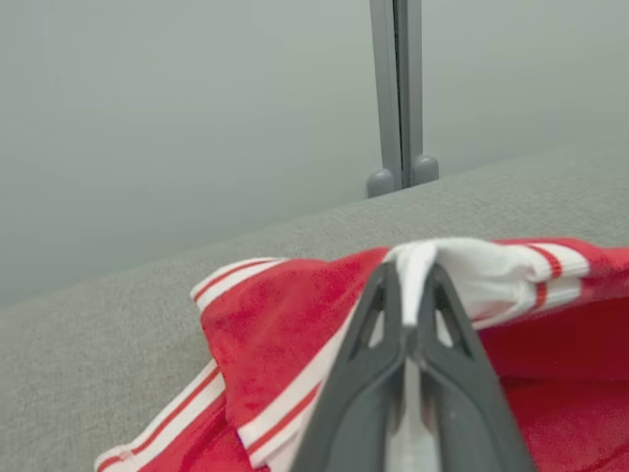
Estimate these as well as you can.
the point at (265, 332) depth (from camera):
23.2 centimeters.
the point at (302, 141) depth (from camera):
66.4 centimeters.
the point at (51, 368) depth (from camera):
30.0 centimeters.
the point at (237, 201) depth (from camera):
67.9 centimeters.
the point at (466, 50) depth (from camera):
66.9 centimeters.
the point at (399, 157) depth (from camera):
72.6 centimeters.
